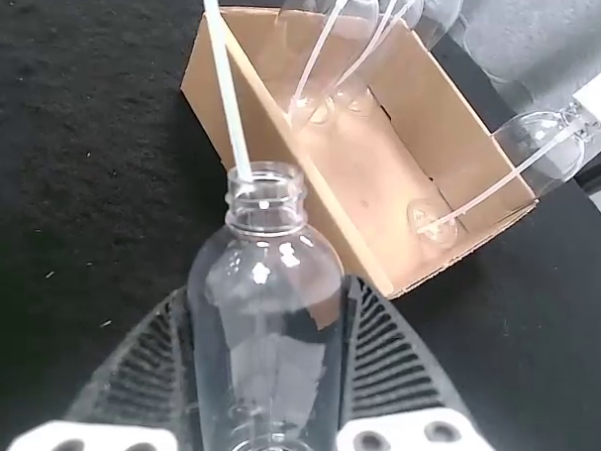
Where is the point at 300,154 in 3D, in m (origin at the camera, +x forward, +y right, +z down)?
(0.183, 0.000, -0.029)

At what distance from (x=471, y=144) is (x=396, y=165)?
1.83 inches

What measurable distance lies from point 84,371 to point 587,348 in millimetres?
302

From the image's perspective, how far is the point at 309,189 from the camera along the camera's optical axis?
0.182 m

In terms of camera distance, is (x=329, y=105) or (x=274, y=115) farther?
(x=329, y=105)

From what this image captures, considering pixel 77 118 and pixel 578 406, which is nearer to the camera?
pixel 77 118

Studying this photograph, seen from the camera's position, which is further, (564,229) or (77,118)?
(564,229)

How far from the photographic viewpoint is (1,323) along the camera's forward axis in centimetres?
15.3

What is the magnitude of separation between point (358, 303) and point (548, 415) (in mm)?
208

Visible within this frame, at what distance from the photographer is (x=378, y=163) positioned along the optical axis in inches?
11.28

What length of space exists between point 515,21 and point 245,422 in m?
0.564

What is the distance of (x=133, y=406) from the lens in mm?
84

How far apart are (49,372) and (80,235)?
52mm

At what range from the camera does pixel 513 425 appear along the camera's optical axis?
0.242 meters

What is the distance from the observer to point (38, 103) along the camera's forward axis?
19.3 cm

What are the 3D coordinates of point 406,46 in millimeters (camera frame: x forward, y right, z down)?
(279, 65, -111)

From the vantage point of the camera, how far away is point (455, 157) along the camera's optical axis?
28.4 cm

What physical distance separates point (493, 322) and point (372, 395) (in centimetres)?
21.0

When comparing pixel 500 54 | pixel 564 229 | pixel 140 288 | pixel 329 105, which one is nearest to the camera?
pixel 140 288

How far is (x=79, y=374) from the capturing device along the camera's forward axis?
158 millimetres

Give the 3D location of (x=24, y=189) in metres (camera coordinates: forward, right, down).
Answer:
(0.175, -0.109, -0.014)

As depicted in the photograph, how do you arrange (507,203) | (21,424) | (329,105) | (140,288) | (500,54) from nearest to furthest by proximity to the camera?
(21,424), (140,288), (507,203), (329,105), (500,54)

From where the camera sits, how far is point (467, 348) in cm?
25.0
